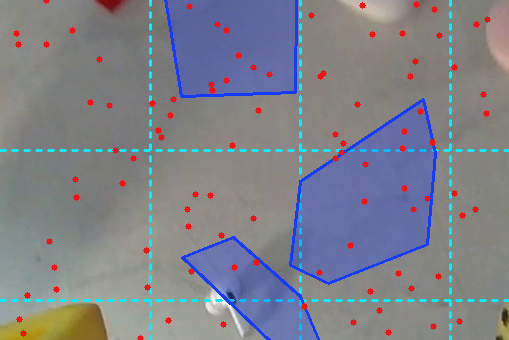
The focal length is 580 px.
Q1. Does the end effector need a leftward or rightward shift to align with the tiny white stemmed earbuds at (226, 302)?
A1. left

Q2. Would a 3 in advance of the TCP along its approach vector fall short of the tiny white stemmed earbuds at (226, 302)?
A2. yes

